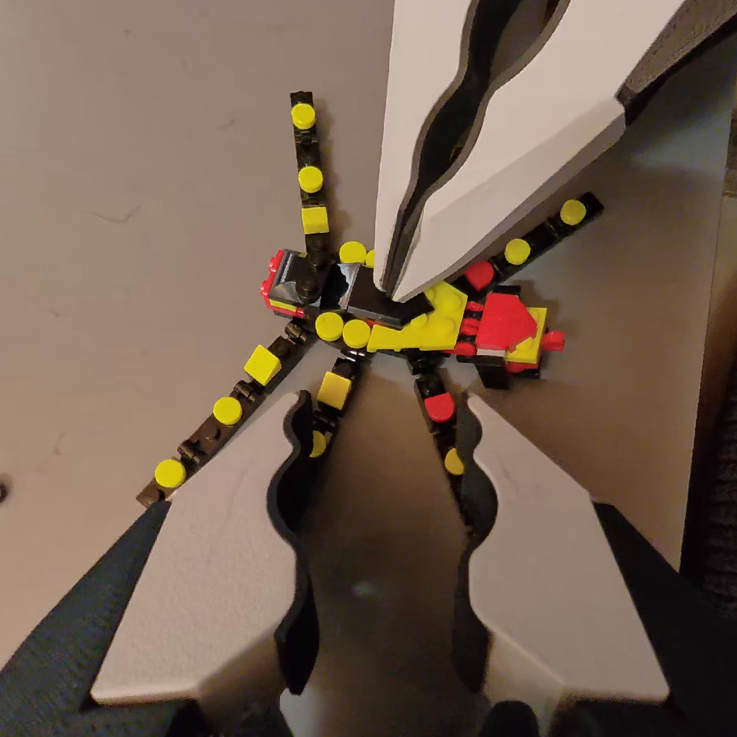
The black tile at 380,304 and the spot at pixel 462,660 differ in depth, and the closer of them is the spot at pixel 462,660.
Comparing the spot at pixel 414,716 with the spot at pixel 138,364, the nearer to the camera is the spot at pixel 414,716.
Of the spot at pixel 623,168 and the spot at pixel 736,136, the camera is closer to the spot at pixel 623,168.
